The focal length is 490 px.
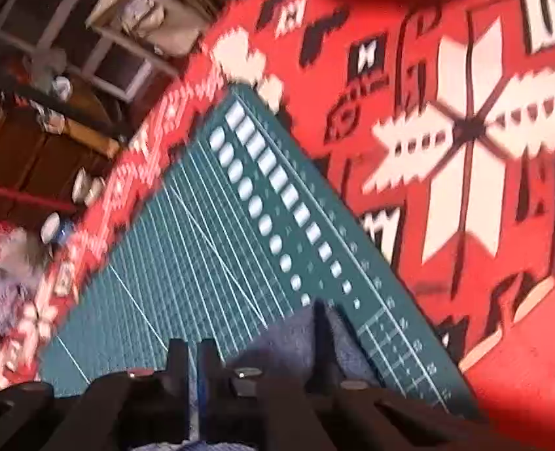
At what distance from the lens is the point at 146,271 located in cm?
31.2

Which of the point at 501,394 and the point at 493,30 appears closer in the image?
the point at 501,394

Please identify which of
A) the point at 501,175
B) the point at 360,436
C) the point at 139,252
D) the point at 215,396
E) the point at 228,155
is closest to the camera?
the point at 360,436

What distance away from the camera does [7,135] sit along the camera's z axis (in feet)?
5.35

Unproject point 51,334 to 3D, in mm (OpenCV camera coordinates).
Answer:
(-205, 101, 404)

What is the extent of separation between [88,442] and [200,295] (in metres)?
0.20

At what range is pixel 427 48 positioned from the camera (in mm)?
201

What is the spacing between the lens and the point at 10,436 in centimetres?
6.2

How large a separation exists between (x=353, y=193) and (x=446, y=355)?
0.08m

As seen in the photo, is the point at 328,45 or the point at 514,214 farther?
the point at 328,45

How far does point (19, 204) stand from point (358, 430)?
6.694 ft

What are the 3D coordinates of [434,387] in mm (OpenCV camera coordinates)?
(53, 52, 149)

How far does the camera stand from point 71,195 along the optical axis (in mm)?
1840

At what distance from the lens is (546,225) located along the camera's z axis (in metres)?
0.14

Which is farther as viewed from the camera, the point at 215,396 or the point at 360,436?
the point at 215,396

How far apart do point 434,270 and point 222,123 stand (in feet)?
0.60

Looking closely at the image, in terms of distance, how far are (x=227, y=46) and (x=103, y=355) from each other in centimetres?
24.1

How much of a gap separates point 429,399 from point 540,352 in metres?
0.04

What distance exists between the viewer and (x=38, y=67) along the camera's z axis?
5.375 ft

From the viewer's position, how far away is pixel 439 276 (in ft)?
0.55

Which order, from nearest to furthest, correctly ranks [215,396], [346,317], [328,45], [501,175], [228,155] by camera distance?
[215,396], [501,175], [346,317], [328,45], [228,155]

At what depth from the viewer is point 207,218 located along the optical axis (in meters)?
0.28

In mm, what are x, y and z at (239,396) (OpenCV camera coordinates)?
(-7, 35, 95)
